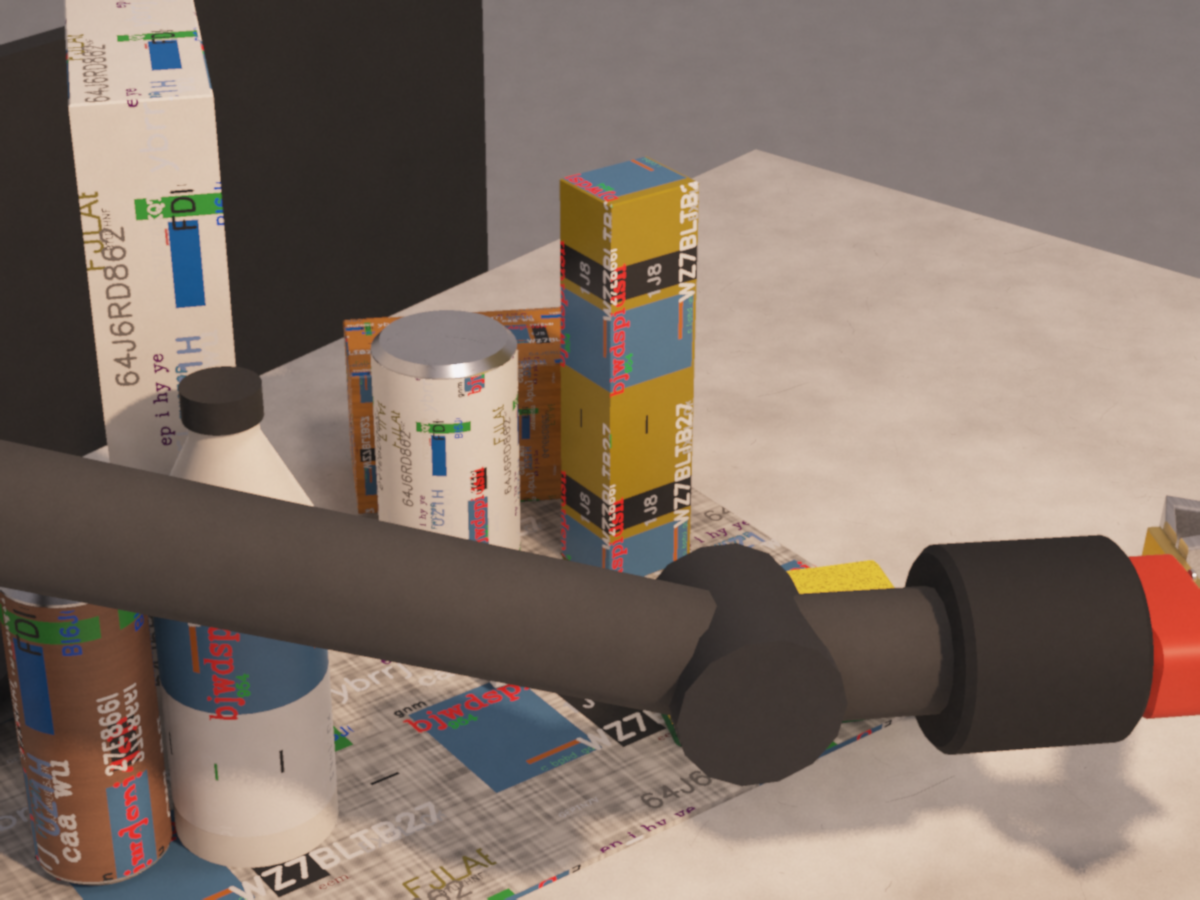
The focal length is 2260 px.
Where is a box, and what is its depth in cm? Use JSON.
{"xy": [627, 364], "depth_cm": 100.7}
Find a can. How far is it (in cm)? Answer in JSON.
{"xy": [448, 425], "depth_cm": 100.1}
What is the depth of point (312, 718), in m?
0.86
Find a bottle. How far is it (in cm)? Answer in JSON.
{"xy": [241, 684], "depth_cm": 83.8}
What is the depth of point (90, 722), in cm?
82.9
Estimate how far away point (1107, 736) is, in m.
0.79
